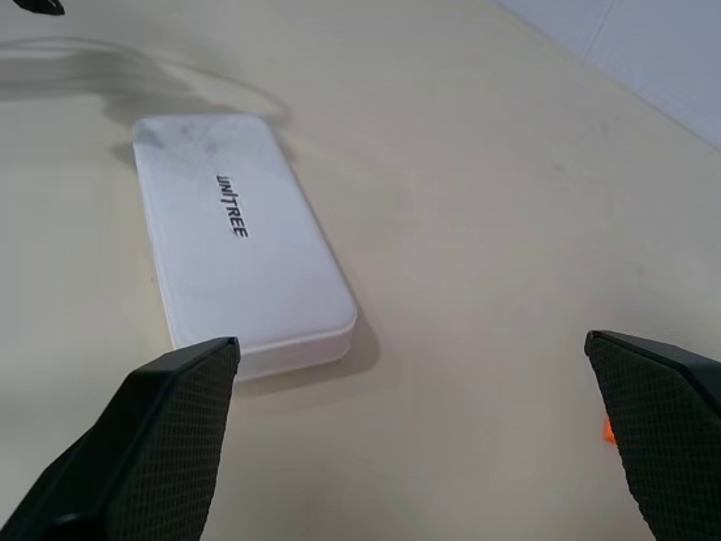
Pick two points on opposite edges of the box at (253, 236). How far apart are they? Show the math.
Real size ≈ 7.1 cm
Opposite edges: (155, 257), (317, 223)
Size in pixels = √((317 − 155)² + (257 − 223)²) = 166 px
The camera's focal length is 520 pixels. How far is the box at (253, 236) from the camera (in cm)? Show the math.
Depth = focal length × real size ÷ size in pixels = 520 × 7.1 ÷ 166 = 22.2 cm
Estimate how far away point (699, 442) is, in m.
0.068
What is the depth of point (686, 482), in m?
0.071
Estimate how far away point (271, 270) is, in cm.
21.0
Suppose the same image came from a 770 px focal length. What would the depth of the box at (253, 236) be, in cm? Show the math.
Depth = focal length × real size ÷ size in pixels = 770 × 7.1 ÷ 166 = 32.9 cm
